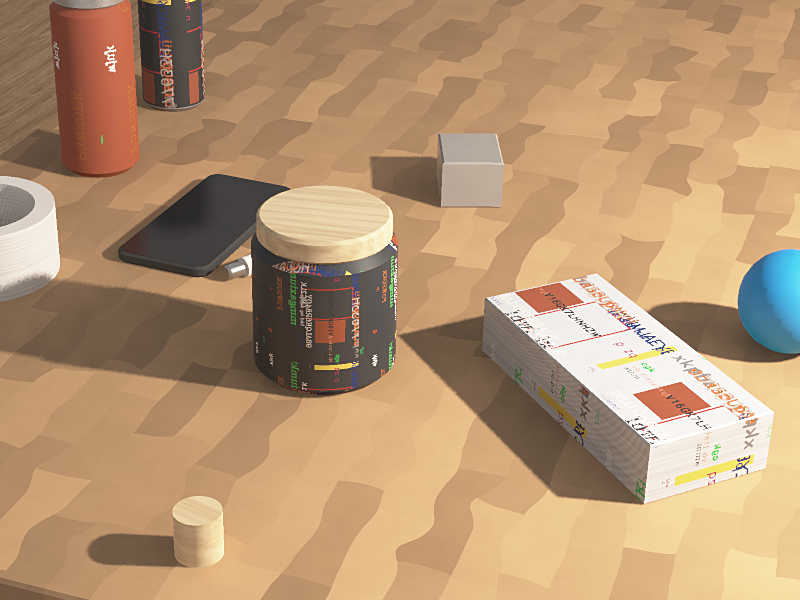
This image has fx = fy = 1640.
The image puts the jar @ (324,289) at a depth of 0.962 m.
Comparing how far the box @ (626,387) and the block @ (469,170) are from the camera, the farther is the block.
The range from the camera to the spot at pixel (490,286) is 1.133 m.
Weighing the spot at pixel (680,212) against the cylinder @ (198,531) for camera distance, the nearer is the cylinder @ (198,531).
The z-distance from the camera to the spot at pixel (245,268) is 1.130 m.
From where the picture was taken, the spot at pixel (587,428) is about 0.950 m away.
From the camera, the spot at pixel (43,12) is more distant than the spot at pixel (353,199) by 2.936 m.
